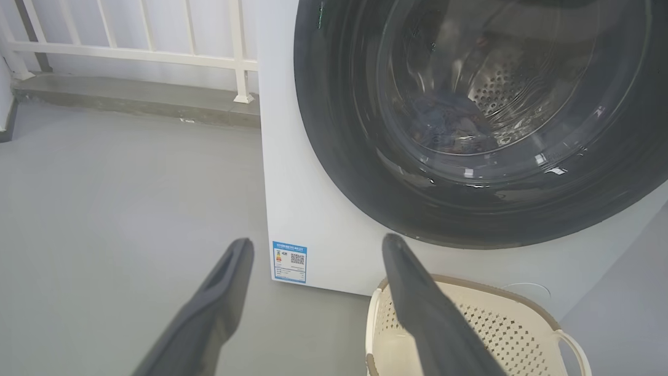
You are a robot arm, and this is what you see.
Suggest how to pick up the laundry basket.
Grip it by its rim or handle.
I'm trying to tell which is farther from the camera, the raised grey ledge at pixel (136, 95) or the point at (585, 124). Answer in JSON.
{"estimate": "raised grey ledge at pixel (136, 95)"}
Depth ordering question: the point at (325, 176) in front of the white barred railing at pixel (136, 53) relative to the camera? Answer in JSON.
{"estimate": true}
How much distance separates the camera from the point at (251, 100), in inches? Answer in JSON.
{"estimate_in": 44.7}
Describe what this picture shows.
A gripper's two dark fingers point toward a white front-loading washing machine with a perforated laundry basket in front of it, on a grey floor with a white railing behind.
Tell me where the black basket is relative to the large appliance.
The basket is cream-colored, not black, and it sits at the lower front of the appliance.
